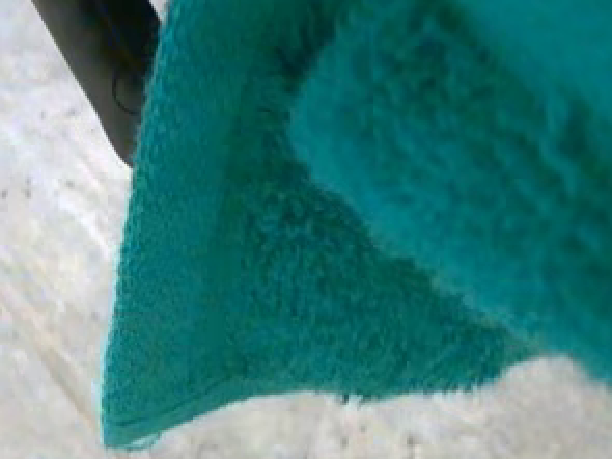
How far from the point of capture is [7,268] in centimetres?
82.8

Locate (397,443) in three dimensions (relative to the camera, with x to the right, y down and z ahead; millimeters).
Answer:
(83, 188, 739)

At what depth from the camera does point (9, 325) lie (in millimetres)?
791

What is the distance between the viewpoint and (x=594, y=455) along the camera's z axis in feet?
2.422

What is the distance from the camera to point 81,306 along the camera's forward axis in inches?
31.75

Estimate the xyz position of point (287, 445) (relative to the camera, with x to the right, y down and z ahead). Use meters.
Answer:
(-0.014, 0.186, 0.734)

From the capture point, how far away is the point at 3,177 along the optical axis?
0.897m

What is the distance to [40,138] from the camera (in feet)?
3.060

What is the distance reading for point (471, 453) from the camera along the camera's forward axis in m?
0.735

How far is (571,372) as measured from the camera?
0.787 meters

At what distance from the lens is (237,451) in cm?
72.8
